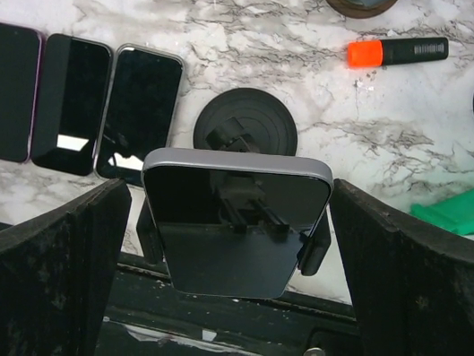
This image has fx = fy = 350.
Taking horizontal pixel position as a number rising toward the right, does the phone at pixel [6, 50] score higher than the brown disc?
No.
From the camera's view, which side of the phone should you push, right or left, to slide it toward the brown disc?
Left.
